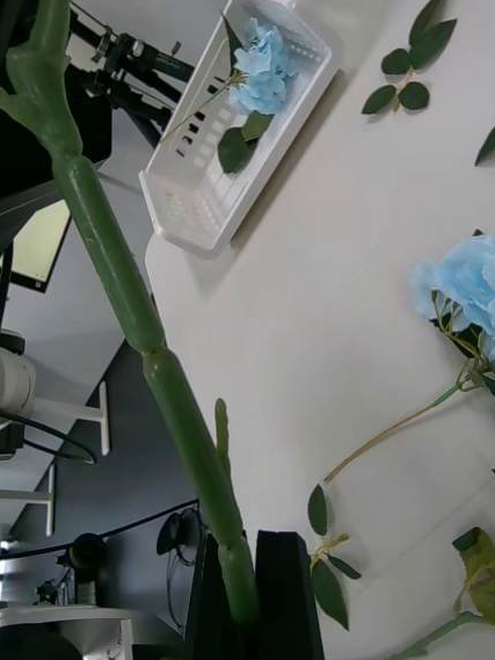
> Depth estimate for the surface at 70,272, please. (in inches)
Approx. 107.6 in
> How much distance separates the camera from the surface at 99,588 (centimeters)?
Approx. 257.3 cm
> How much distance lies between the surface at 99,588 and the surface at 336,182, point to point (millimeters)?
Approx. 2758 mm
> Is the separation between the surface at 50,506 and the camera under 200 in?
Yes
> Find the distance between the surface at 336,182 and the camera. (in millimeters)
Approx. 573 mm
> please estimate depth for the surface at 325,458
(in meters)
Approx. 0.474 m
